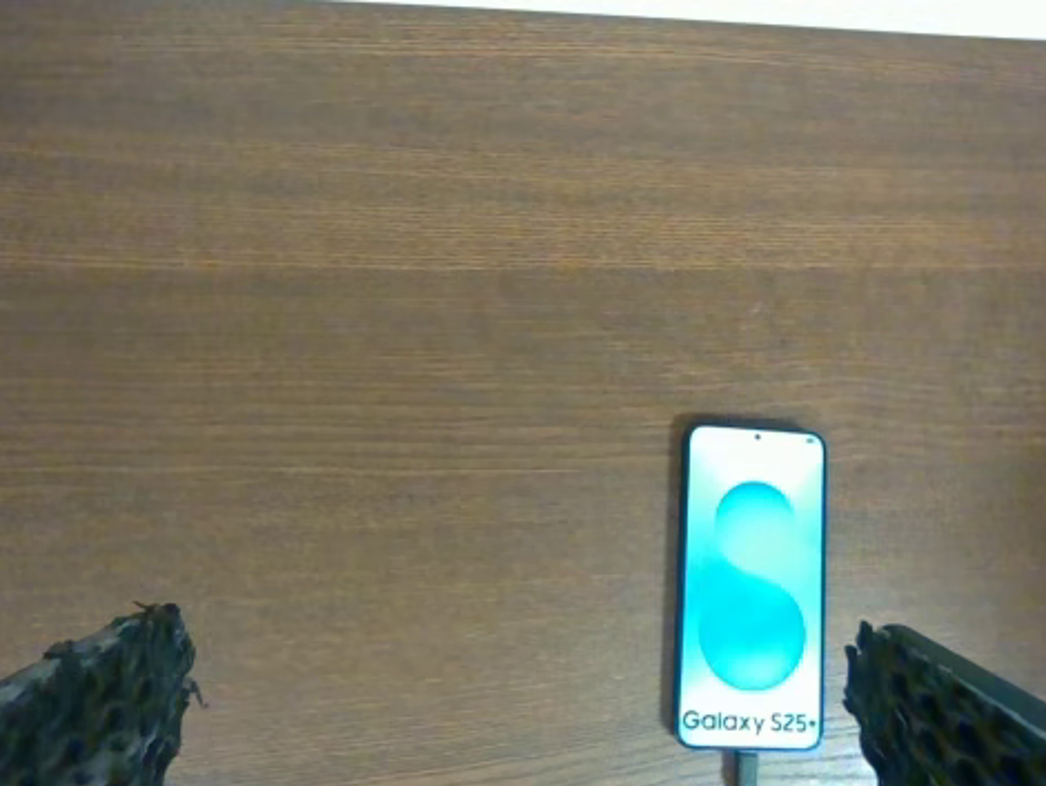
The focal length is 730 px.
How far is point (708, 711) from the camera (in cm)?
35.1
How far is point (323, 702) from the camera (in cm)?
33.5
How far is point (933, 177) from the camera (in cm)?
42.2
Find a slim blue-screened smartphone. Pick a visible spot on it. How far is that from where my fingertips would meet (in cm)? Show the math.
Where the fingertips would meet: at (526, 657), depth ≈ 9.5 cm
Slim blue-screened smartphone: at (757, 466), depth ≈ 37.1 cm
Ahead = object depth - fingertip depth = 37.1 - 9.5 = 27.6 cm
Right of the fingertips ≈ 11.6 cm
Down from the fingertips ≈ -0.1 cm
Total distance = sqrt(ahead^2 + right^2 + down^2) = sqrt(27.6^2 + 11.6^2 + (-0.1)^2) = 29.9 cm
